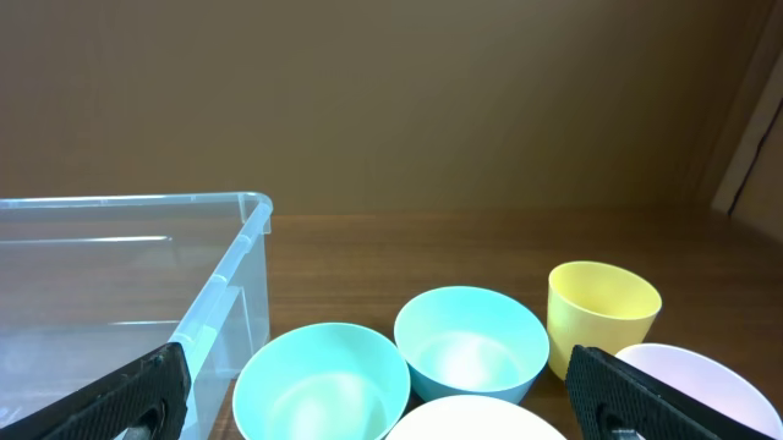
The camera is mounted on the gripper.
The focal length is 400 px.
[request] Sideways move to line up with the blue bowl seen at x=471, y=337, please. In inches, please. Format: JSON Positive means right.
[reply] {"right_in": 3.0}
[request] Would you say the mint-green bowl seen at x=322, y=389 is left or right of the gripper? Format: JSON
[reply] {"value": "left"}
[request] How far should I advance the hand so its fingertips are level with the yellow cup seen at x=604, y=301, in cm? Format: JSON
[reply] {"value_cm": 20.7}
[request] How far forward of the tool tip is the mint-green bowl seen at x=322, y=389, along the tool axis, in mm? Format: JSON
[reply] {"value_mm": 160}
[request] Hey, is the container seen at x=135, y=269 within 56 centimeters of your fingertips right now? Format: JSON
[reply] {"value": true}
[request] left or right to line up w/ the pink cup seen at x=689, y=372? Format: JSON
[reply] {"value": "right"}
